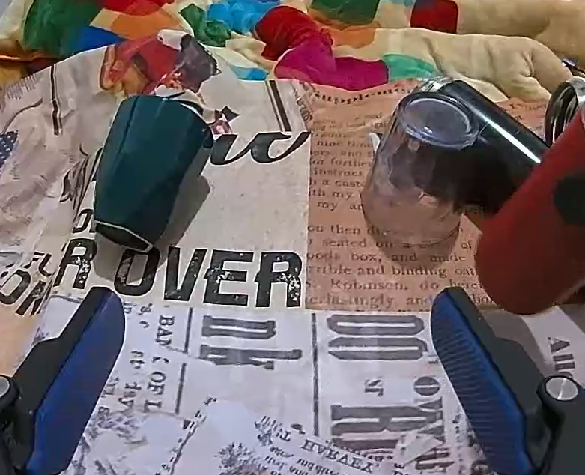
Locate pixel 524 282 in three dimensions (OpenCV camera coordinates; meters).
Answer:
(0.108, 0.024, 0.195)

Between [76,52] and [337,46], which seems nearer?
[76,52]

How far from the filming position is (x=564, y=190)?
0.155 m

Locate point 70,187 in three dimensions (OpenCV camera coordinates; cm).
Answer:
(-25.4, -5.1, 48.3)

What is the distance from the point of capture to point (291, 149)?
36.8cm

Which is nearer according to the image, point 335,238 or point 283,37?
point 335,238

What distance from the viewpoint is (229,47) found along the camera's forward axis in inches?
26.96

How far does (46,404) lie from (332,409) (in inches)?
7.58

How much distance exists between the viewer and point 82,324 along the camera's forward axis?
0.096 metres

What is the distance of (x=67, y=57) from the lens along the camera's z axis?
1.924 feet

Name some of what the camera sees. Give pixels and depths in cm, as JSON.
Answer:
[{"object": "newspaper-print sheet", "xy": [247, 365], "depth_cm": 25.8}]

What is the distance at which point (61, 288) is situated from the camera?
0.283 metres

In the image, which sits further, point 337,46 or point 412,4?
point 412,4

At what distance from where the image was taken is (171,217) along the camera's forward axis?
11.54 inches

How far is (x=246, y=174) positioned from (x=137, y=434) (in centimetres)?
20.9

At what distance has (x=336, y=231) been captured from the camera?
31.8cm

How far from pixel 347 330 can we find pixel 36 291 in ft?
0.852
